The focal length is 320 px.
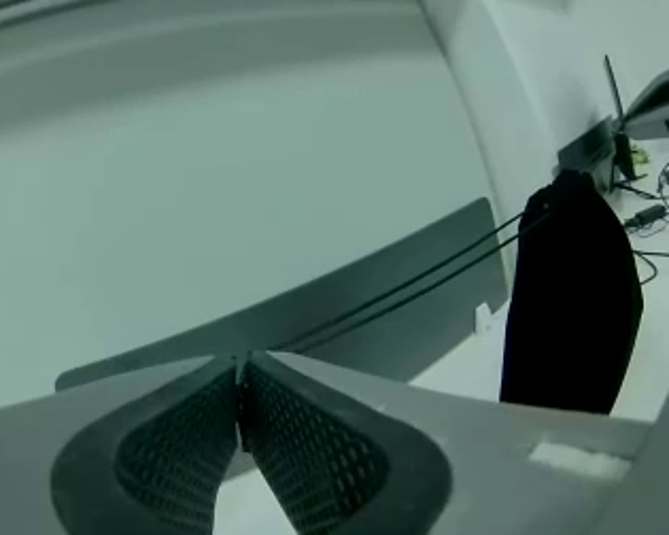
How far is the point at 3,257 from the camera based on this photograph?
419 millimetres

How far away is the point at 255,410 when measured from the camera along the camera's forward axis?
4.12 inches

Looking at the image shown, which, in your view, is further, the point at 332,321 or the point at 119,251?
the point at 119,251

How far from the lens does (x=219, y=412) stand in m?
0.098

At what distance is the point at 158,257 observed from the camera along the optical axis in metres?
0.578

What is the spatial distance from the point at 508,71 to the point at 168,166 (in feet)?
3.356

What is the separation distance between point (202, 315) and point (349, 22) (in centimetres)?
88.4

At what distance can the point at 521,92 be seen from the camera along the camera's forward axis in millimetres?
876

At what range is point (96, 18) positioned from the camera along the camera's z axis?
44.1 centimetres

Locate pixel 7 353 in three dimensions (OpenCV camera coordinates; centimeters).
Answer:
(-61.9, 21.6, 43.9)

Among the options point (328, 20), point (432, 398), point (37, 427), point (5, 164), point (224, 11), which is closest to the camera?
point (37, 427)

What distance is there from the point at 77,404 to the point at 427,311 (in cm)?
57.5

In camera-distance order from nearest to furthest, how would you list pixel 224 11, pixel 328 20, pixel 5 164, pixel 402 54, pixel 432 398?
pixel 432 398, pixel 5 164, pixel 224 11, pixel 328 20, pixel 402 54

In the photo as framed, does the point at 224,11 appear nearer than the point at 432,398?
No

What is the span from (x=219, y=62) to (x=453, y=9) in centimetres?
82.8

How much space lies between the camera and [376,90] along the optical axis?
2.705 ft

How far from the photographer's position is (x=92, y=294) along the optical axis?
0.519 meters

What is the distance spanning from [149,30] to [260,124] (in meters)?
0.348

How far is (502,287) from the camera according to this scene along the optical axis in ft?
2.325

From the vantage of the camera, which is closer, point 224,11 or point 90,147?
point 90,147

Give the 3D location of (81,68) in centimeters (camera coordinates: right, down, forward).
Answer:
(-51.7, -40.5, 44.7)

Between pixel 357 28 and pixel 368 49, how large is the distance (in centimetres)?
7.4

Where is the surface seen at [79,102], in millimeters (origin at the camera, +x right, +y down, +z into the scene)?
(-510, -322, 458)
